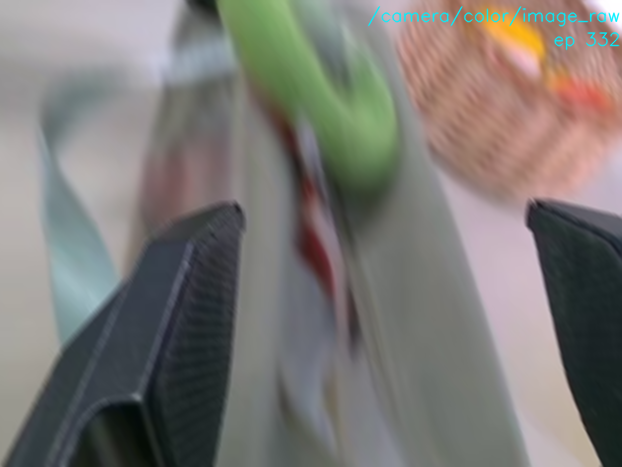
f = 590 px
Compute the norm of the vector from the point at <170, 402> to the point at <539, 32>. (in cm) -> 54.1 cm
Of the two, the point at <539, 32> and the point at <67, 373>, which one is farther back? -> The point at <539, 32>
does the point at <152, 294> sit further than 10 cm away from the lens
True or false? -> False
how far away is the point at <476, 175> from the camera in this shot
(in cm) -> 42.8 cm
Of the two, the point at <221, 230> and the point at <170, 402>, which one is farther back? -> The point at <221, 230>
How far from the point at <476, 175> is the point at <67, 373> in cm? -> 39.9 cm
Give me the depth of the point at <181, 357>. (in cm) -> 6.9 cm
